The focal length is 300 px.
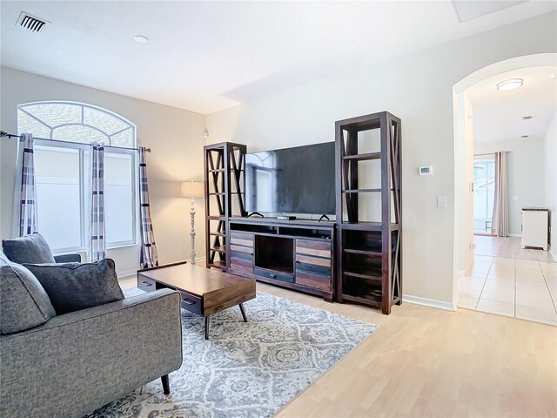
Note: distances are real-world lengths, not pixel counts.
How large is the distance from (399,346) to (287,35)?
2841mm

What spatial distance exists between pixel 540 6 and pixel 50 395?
404 centimetres

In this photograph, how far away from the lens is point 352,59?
132 inches

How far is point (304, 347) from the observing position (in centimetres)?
229

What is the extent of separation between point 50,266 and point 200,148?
4.30 meters

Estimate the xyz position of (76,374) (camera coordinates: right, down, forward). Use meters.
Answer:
(-0.91, 0.74, 1.36)

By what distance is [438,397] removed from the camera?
1.73 meters

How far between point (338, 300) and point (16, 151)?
409cm

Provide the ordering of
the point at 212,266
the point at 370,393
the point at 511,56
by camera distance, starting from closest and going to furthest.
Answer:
the point at 370,393
the point at 511,56
the point at 212,266

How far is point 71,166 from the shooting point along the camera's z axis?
4.07m

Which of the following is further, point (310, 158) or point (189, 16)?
point (310, 158)

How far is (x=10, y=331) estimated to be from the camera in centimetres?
123

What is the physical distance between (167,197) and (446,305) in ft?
13.9

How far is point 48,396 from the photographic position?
1.29 meters

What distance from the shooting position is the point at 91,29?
8.90ft

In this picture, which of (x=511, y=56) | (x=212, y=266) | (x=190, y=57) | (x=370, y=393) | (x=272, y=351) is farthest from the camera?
(x=212, y=266)

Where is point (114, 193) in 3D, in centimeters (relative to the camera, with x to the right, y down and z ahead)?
(-243, -23, 450)

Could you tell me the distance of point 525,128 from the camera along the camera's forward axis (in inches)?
260

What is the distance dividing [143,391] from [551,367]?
2.62 meters

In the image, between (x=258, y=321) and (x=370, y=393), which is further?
(x=258, y=321)

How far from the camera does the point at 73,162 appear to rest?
13.4ft

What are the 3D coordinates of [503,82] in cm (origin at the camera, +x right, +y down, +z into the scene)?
(286, -161, 386)

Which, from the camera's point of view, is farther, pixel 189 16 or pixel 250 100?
pixel 250 100
